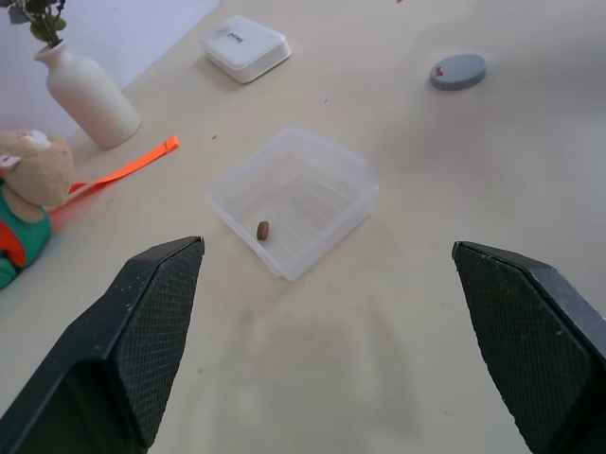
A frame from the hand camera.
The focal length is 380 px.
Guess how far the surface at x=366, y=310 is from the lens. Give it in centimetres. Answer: 24.3
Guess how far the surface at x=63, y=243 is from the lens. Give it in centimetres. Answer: 45.2
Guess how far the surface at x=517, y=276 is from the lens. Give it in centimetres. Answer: 7.4
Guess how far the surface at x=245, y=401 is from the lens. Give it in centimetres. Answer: 23.2
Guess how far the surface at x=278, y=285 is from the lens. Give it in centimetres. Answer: 28.3
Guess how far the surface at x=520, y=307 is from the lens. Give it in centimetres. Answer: 7.2
